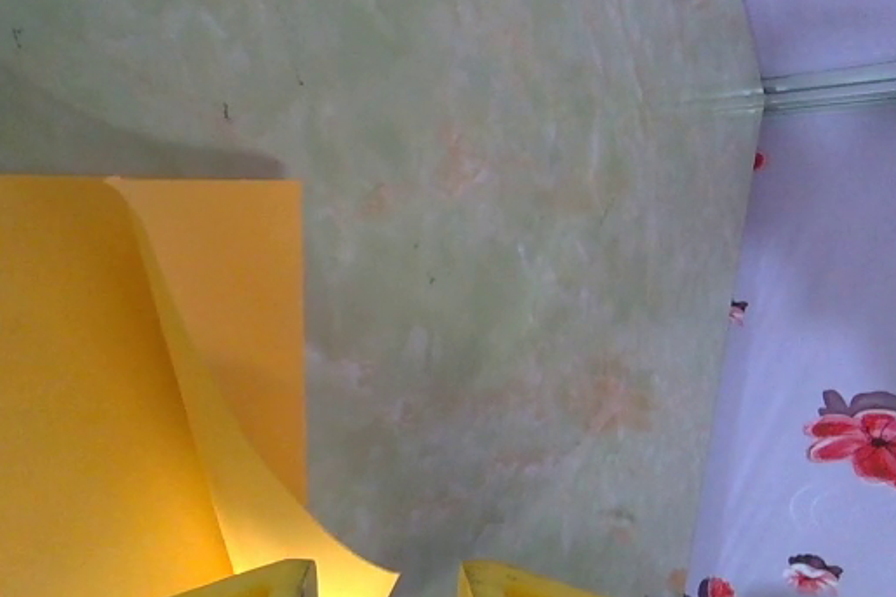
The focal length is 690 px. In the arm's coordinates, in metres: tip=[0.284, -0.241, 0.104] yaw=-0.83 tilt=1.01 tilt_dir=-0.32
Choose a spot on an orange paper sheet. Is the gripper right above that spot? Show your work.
Orange paper sheet: at (110, 328)
Going straight down, the gripper lands at: (54, 450)
Offset right in the image ~ 0.013 m
Offset up in the image ~ 0.026 m
Image right, in the arm's axes = (cos(yaw), sin(yaw)) = (cos(-0.83), sin(-0.83)) = (0.675, -0.738)
Image up, in the arm's axes = (-sin(yaw), cos(yaw)) = (0.738, 0.675)
Move = offset right * image right + offset up * image up = 0.013 * (0.675, -0.738) + 0.026 * (0.738, 0.675) = (0.028, 0.008) m
Goal = tip + move = (0.284, -0.241) + (0.028, 0.008) = (0.312, -0.233) m
Length of the move = sqrt(0.028**2 + 0.008**2) = 0.029 m
Lined up (within 0.02 m)? 0.029 >= 0.02, so no
